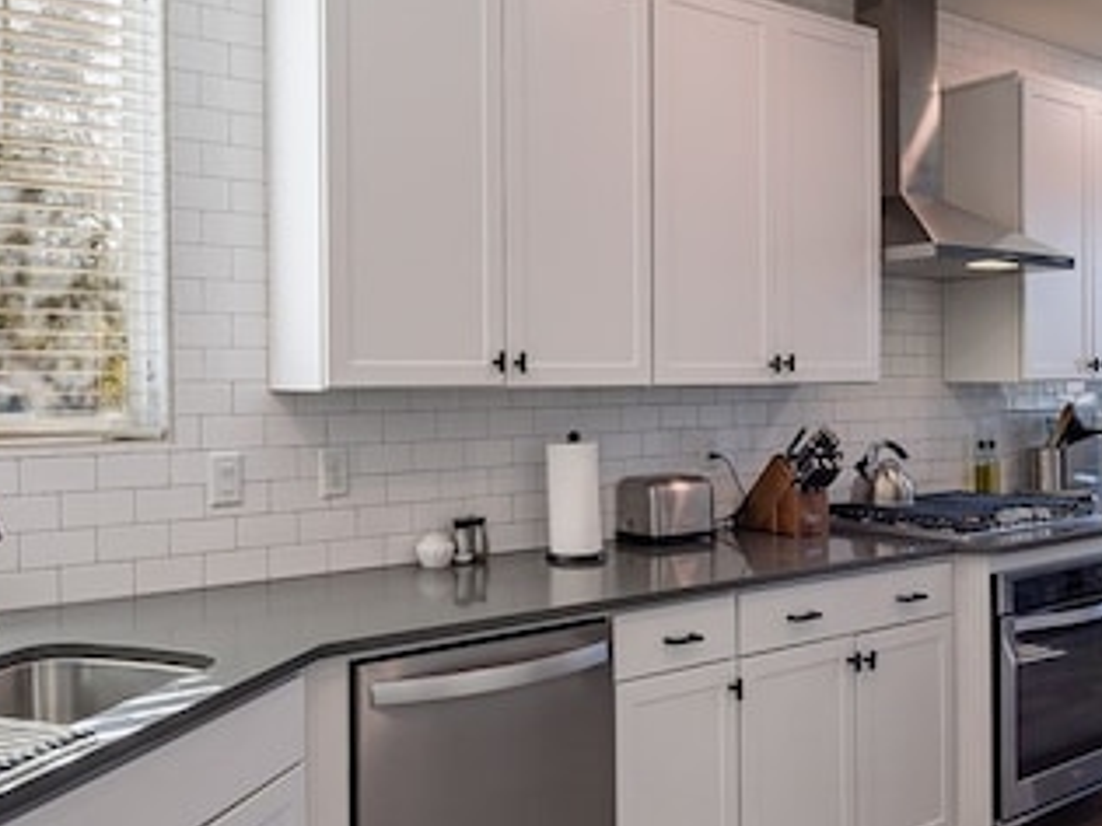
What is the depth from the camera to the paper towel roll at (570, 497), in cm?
289.1
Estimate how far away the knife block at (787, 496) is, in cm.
339.5
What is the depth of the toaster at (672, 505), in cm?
317.8
